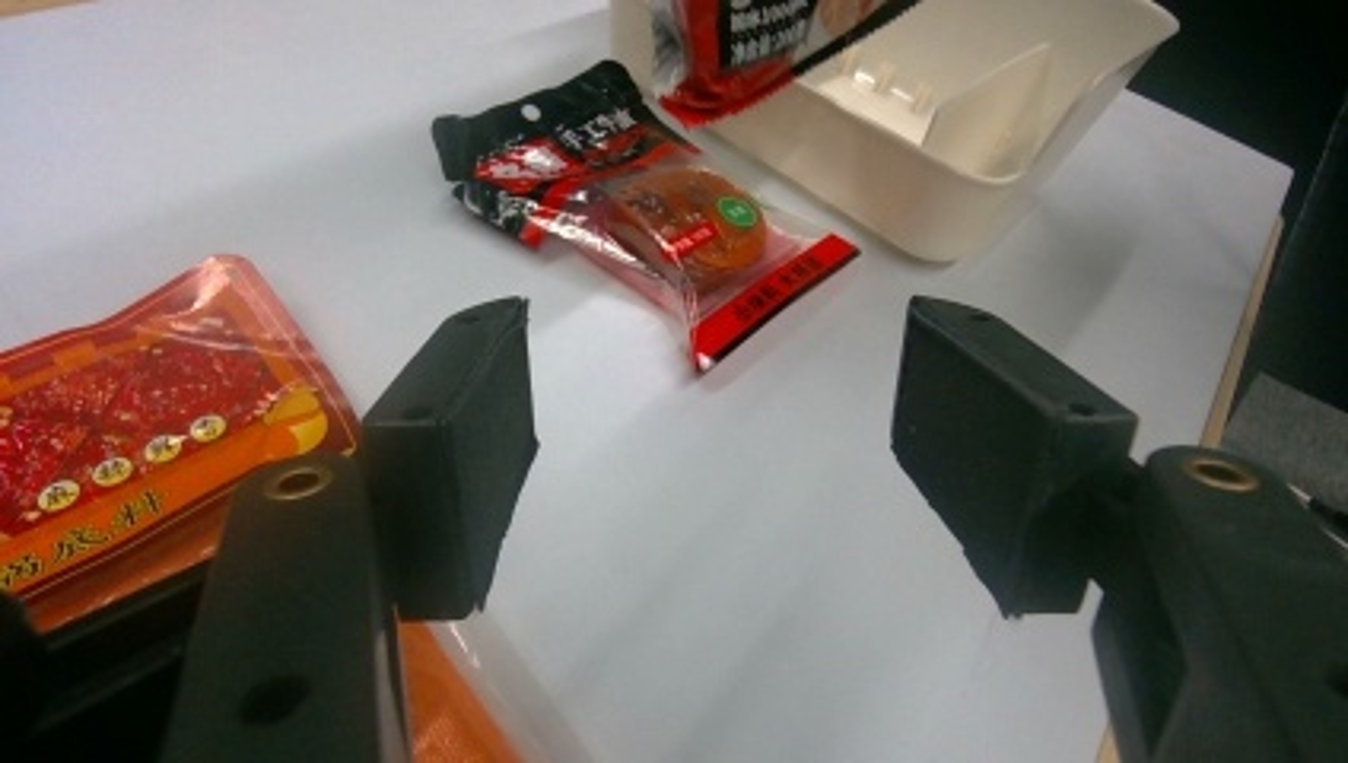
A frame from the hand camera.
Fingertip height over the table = 4.1 in
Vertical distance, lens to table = 7.1 in
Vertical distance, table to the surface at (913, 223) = 0.9 in
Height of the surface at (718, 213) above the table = 0.9 in
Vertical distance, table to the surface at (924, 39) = 1.6 in
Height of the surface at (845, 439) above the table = 0.0 in
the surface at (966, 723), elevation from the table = 0.0 in
